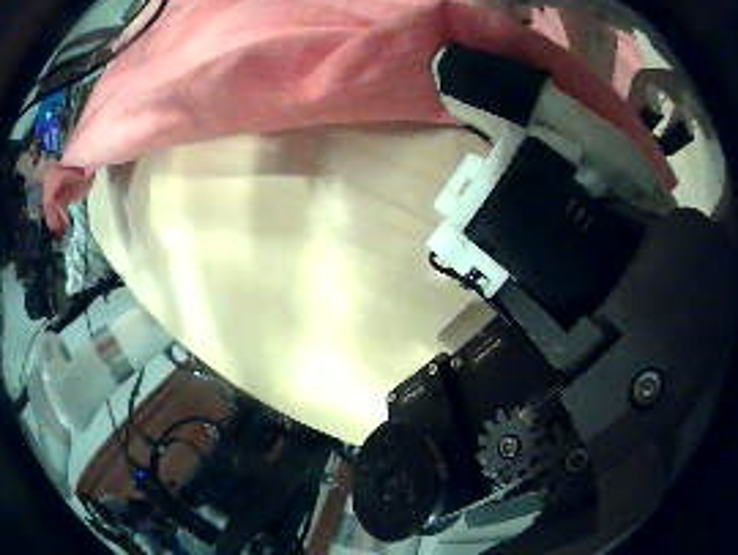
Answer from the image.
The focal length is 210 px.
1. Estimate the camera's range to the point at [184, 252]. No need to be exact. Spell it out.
Five inches.
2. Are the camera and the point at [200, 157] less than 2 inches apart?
No.
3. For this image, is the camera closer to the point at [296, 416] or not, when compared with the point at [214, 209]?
No.
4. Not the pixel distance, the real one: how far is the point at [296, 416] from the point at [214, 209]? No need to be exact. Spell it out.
Nine inches.
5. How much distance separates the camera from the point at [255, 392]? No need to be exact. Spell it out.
Eight inches.
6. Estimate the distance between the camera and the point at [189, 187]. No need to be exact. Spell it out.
Four inches.
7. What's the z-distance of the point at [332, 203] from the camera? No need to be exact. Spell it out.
Three inches.
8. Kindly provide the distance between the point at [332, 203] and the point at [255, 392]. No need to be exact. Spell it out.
Nine inches.
